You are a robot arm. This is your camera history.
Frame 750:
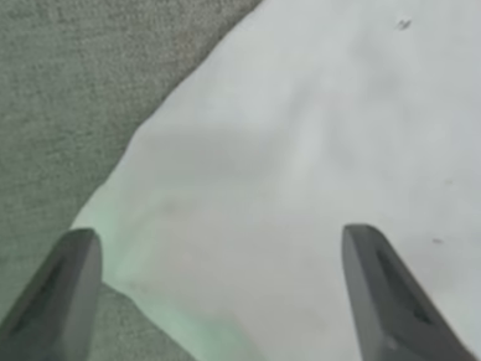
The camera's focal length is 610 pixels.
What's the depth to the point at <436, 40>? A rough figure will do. 14 centimeters.
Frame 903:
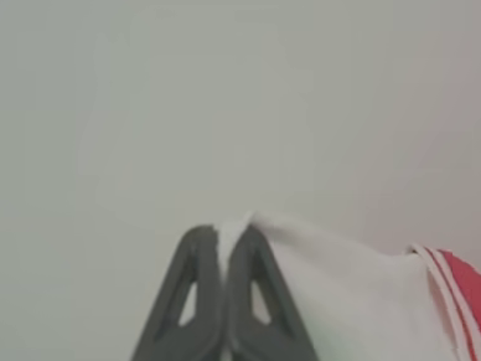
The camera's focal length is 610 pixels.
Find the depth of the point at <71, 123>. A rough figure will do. 21 centimeters.
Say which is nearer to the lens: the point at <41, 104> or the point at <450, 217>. The point at <41, 104>.
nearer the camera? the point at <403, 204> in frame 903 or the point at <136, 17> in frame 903 The point at <136, 17> in frame 903.
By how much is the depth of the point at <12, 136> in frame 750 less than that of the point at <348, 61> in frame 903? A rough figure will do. 9 centimeters.
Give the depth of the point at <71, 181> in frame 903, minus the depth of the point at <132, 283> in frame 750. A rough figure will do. 7 centimeters.
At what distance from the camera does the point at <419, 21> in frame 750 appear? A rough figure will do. 13 centimeters.
